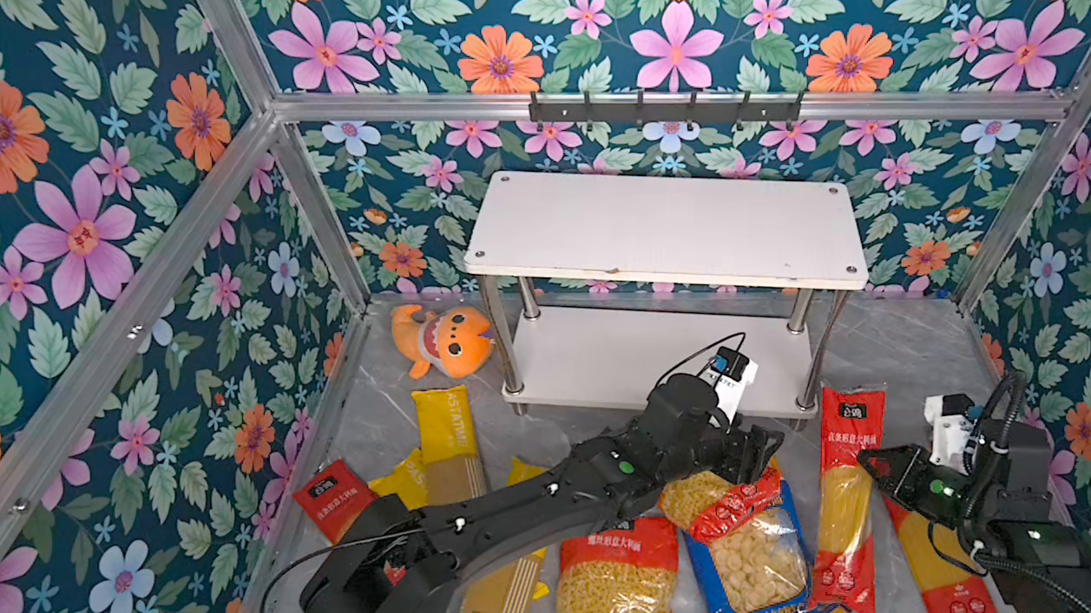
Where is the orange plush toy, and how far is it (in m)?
(458, 341), 1.058 m
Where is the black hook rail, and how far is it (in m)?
(582, 112), 0.937 m
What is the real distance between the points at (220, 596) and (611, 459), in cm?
64.0
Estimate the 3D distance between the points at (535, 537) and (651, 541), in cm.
37.3
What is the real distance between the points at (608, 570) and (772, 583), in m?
0.220
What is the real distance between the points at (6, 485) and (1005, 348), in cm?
136.7
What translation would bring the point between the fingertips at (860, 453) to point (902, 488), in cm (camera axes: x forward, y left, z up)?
-10.6, -0.8, -2.2
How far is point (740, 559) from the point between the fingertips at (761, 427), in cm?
19.5
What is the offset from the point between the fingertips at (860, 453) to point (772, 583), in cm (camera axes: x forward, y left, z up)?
2.9, 10.6, -17.7
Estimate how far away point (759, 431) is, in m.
0.721
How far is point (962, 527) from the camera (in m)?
0.627
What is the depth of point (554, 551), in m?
0.922
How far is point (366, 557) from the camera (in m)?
0.501
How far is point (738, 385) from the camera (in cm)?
72.3
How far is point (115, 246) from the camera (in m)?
0.704
